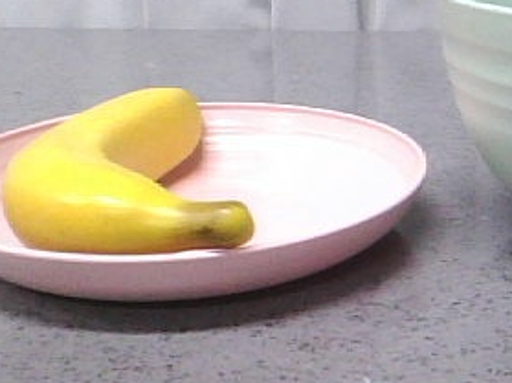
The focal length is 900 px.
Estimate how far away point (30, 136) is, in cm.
41.4
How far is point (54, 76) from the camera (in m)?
0.865
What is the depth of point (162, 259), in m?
0.279
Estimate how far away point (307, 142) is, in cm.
44.8
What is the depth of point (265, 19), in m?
0.836
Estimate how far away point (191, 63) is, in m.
0.846
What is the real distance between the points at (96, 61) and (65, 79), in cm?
3.5
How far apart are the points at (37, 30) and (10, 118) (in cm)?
9.2
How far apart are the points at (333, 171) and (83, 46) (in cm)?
53.0
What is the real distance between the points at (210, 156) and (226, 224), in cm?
18.2
